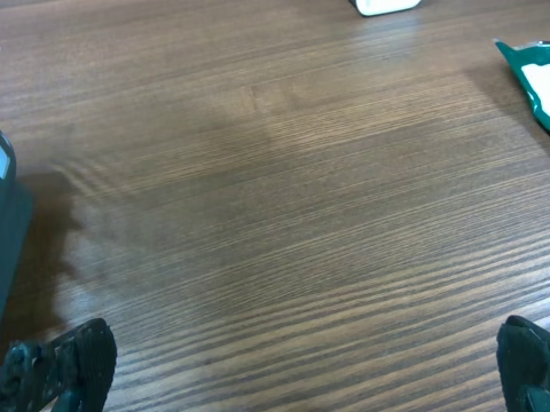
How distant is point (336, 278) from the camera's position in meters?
0.231

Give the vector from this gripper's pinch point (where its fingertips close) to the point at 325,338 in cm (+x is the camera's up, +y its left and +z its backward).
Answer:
(-4.1, -2.1, -11.5)

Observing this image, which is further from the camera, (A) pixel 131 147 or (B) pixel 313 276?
(A) pixel 131 147

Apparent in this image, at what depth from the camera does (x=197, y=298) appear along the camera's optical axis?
233 millimetres

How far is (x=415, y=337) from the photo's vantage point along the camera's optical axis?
204mm

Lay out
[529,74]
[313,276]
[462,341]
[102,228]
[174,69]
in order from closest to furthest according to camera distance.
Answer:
[462,341] < [313,276] < [102,228] < [529,74] < [174,69]

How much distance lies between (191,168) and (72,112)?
0.148 m

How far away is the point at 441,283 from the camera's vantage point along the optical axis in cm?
22.2

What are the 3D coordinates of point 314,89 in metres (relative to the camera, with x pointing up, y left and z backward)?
(0.111, -0.038, -0.353)

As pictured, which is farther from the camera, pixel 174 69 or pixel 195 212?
pixel 174 69

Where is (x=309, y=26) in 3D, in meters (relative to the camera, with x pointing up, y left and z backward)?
(0.207, -0.041, -0.427)

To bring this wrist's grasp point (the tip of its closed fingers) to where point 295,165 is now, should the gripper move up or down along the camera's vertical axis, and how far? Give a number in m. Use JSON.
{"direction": "up", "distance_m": 0.066}

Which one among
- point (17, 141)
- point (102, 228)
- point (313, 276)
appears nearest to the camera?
point (313, 276)

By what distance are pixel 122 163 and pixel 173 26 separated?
22.4cm

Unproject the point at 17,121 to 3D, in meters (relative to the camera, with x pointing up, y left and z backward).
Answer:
(0.077, 0.235, -0.362)

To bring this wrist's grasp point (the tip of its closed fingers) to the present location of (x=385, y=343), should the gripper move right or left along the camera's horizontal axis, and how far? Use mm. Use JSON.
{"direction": "right", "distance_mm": 54}

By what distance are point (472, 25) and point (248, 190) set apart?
1.097 feet

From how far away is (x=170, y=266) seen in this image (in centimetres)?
25.0

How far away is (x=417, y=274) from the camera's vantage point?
0.227 metres

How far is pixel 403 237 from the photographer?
0.244 meters

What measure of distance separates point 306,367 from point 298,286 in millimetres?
48

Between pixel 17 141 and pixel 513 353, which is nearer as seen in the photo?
pixel 513 353

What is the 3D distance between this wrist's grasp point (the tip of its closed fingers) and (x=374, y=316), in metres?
0.133

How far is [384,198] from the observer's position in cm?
26.6

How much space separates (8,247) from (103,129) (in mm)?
135

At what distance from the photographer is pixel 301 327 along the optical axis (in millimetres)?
215

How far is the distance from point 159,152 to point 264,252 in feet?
0.440
